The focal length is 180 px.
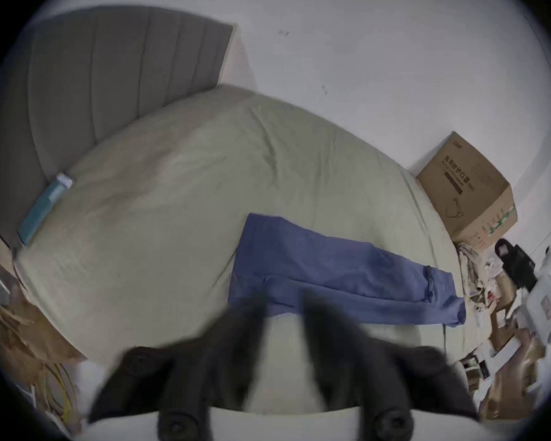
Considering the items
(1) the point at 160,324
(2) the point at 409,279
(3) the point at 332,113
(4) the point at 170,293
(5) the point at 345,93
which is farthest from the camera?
(3) the point at 332,113

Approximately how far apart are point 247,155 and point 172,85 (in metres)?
0.43

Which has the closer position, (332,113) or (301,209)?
(301,209)

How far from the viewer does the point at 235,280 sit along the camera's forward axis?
0.714 ft

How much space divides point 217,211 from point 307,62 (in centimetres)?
94.7

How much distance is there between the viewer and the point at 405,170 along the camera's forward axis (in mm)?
996

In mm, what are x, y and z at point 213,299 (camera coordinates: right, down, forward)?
(-76, 96, 199)

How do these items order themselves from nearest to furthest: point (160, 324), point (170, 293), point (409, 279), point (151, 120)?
point (160, 324) → point (170, 293) → point (409, 279) → point (151, 120)

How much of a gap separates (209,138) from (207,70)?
20.49 inches

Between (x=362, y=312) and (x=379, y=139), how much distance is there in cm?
109.3

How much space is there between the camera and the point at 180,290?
0.19 meters

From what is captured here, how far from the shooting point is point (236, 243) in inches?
10.16

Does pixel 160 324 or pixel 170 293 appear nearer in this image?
pixel 160 324

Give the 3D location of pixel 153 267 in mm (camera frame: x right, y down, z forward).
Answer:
(-156, 60, 191)

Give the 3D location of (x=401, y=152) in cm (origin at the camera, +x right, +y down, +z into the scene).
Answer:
(84.8, -46.3, 96.2)

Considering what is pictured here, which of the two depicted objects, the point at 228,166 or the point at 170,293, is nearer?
the point at 170,293

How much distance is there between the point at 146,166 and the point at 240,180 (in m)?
0.19

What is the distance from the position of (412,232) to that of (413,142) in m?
0.83

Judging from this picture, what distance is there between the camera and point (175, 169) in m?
0.30

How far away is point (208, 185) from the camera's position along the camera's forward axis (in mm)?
306

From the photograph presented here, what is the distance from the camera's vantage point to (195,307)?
184 mm

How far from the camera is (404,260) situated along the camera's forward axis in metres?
0.34

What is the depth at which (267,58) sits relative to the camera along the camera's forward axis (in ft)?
2.29
